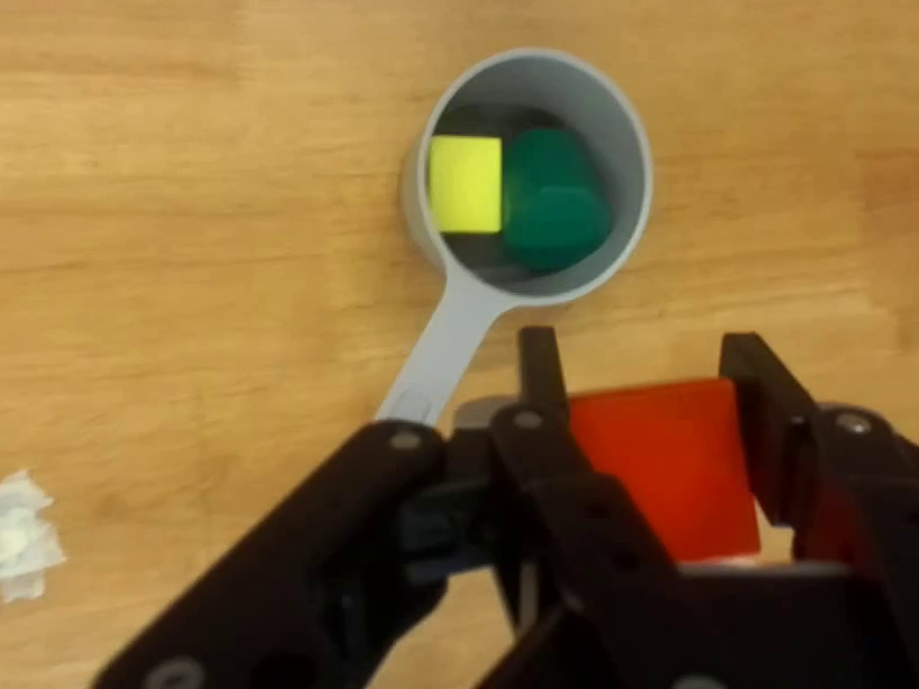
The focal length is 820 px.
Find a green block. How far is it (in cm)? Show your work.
Pixel: (553, 199)
Opposite edges: (556, 129), (556, 269)
Span in pixels = 269 - 129 = 140 px
Physical span ≈ 5.2 cm
Depth = focal length · physical span / span in pixels = 820 · 5.2 / 140 = 30.5 cm
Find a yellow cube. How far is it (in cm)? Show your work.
Pixel: (463, 163)
Opposite edges: (465, 137), (465, 232)
Span in pixels = 232 - 137 = 95 px
Physical span ≈ 3.4 cm
Depth = focal length · physical span / span in pixels = 820 · 3.4 / 95 = 29.3 cm
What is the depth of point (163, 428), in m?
0.299
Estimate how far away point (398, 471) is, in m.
0.112
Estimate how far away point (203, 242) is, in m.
0.303
